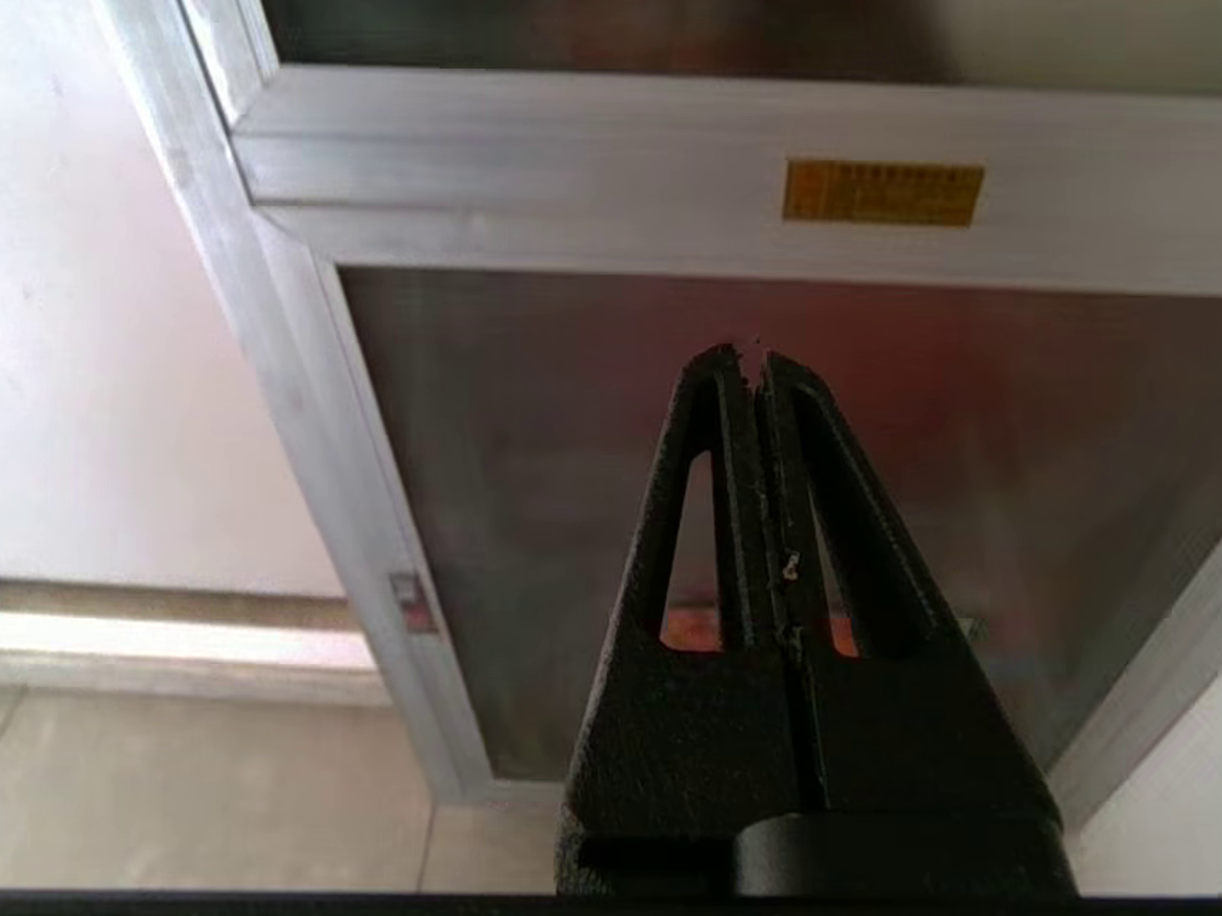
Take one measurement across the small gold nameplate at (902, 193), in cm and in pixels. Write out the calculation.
Physical size ≈ 9.3 cm
Edge pixels: (785, 190), (979, 196)
Apparent size = √((979 - 785)² + (196 - 190)²) = 194 px
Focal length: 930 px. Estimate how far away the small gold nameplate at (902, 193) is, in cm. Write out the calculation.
Depth = focal length × physical size / apparent size = 930 × 9.3 / 194 = 44.6 cm
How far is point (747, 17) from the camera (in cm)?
39.2
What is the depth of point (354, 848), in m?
1.141
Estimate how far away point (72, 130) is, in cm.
70.1
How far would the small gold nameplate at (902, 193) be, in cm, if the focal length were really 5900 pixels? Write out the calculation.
Depth = focal length × physical size / apparent size = 5900 × 9.3 / 194 = 282.8 cm
